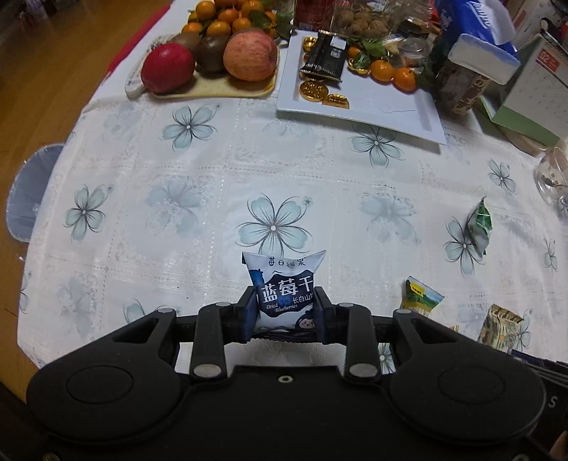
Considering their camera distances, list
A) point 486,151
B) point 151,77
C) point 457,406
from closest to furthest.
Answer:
1. point 457,406
2. point 151,77
3. point 486,151

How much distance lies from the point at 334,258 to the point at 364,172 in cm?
11.7

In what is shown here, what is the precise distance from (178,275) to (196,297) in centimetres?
3.1

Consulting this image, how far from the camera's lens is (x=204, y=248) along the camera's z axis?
0.27m

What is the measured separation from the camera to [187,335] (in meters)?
0.09

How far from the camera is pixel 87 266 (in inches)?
9.89

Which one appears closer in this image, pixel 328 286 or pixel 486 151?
pixel 328 286

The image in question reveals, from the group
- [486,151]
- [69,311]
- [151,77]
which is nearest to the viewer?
[69,311]

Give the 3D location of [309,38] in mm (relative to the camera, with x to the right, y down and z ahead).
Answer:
(40, -339, 373)

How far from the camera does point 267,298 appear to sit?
0.466ft

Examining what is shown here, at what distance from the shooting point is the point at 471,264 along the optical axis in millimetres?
287

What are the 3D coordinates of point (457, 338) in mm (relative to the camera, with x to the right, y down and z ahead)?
(55, 35, 68)

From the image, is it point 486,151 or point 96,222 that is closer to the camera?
point 96,222

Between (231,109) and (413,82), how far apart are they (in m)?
0.29

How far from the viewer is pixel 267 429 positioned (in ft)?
0.14

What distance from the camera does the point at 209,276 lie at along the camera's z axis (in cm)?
26.3

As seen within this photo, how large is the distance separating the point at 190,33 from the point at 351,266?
42.8 centimetres

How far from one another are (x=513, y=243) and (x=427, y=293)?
21.4 centimetres

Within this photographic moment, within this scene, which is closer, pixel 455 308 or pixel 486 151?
pixel 455 308

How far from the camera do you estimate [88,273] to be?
249mm

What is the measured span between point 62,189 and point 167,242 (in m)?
0.21

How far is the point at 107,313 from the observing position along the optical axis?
0.24 metres

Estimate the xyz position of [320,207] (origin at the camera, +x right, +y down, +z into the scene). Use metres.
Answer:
(0.037, -0.026, 0.295)
